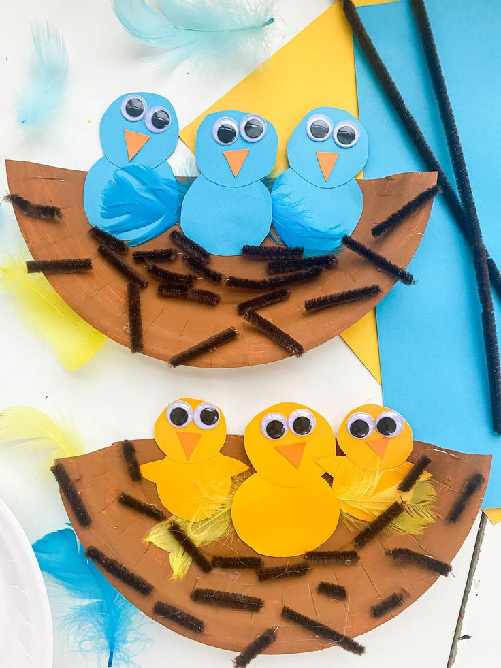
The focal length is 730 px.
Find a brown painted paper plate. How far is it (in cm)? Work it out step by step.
Pixel: (277, 592)
Edge pixels: (79, 538), (447, 562)
Apparent size = √((447 − 79)² + (562 − 538)²) = 369 px
True size ≈ 19.1 cm
Depth = focal length × true size / apparent size = 730 × 19.1 / 369 = 37.8 cm
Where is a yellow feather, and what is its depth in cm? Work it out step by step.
Pixel: (196, 530)
Edge pixels: (169, 558), (250, 473)
Apparent size = √((250 − 169)² + (558 − 473)²) = 117 px
True size ≈ 6.2 cm
Depth = focal length × true size / apparent size = 730 × 6.2 / 117 = 38.7 cm
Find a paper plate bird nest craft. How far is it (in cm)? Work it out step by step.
Pixel: (273, 523)
Edge pixels: (73, 523), (474, 517)
Apparent size = √((474 − 73)² + (523 − 517)²) = 401 px
True size ≈ 20.9 cm
Depth = focal length × true size / apparent size = 730 × 20.9 / 401 = 38.0 cm
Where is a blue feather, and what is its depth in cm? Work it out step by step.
Pixel: (43, 75)
Edge pixels: (35, 122), (53, 26)
Apparent size = √((53 − 35)² + (122 − 26)²) = 98 px
True size ≈ 5.5 cm
Depth = focal length × true size / apparent size = 730 × 5.5 / 98 = 41.0 cm
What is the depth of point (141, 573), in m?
0.38
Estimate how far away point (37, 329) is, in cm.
40.4
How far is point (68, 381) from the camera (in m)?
0.40
